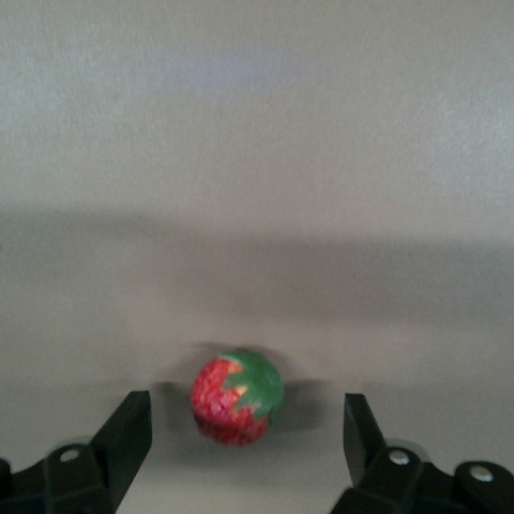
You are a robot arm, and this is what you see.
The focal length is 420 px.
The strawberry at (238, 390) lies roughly 2.9 centimeters from the fingertips.
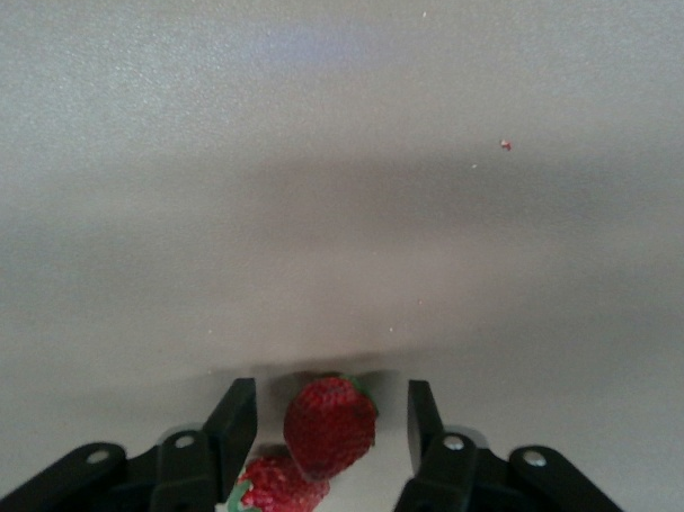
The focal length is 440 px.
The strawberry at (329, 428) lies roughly 2.0 centimeters from the fingertips.
